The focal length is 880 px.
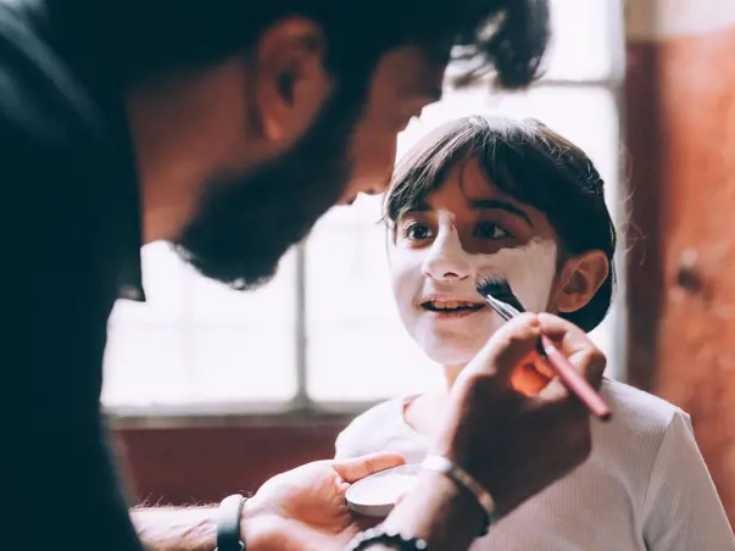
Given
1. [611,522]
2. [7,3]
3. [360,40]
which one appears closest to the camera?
[7,3]

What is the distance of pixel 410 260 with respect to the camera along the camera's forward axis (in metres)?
0.80

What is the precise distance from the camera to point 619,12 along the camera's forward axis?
1557 millimetres

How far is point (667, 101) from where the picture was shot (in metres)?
1.56

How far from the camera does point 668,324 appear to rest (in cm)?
155

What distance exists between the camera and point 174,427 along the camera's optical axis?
5.07 feet

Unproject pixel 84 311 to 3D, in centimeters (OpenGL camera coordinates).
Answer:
(-13, -2, -41)

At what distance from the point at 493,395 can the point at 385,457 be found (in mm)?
253

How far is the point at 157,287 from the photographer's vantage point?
158cm

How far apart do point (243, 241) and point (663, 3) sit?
1207 mm

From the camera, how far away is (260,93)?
517 millimetres

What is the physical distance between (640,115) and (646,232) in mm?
209

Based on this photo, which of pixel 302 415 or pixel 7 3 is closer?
pixel 7 3

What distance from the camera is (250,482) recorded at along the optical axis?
5.07 ft

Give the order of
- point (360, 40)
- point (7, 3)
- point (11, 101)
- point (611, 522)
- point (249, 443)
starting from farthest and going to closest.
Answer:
point (249, 443)
point (611, 522)
point (360, 40)
point (7, 3)
point (11, 101)

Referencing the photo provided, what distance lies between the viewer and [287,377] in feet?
5.30

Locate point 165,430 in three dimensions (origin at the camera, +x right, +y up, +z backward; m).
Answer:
(-0.36, -0.27, -1.54)

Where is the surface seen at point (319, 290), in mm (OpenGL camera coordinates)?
(-87, -28, -1608)

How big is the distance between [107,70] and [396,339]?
123 centimetres

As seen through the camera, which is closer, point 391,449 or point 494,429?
point 494,429

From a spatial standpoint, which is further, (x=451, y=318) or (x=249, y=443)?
(x=249, y=443)

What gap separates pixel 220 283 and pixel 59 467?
256 millimetres

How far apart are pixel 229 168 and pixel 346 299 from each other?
109 cm
